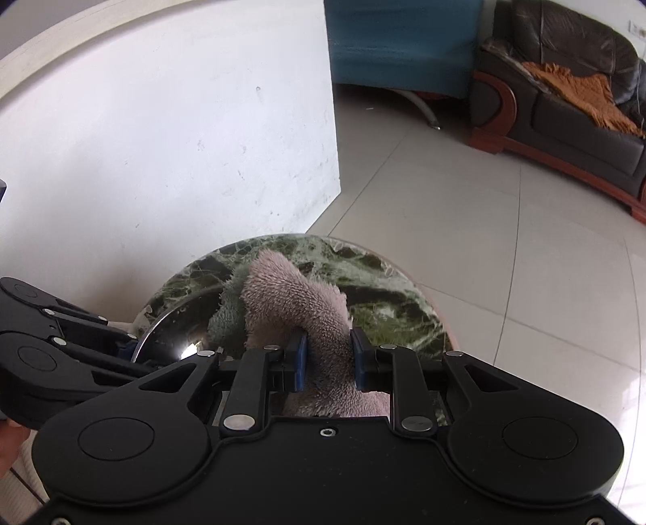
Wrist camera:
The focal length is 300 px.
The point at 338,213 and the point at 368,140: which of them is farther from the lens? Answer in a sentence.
Of the two, the point at 338,213 and the point at 368,140, the farther is the point at 368,140.
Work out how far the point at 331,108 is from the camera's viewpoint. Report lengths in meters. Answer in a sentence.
The camera sees the point at 331,108 at a depth of 0.864 metres.
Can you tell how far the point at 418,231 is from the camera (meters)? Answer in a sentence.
The range from the camera to the point at 418,231 is 0.984 metres.
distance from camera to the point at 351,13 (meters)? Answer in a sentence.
Looking through the camera, the point at 351,13 is about 1.358 metres away.
